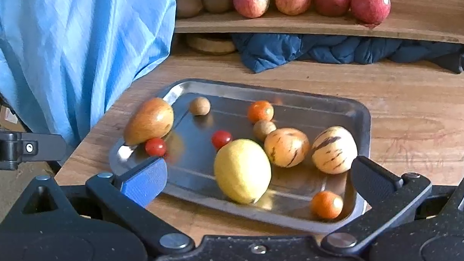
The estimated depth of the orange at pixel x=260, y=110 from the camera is 14in.
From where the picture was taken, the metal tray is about 11in away.
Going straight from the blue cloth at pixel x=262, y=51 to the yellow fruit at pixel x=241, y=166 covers 11in.
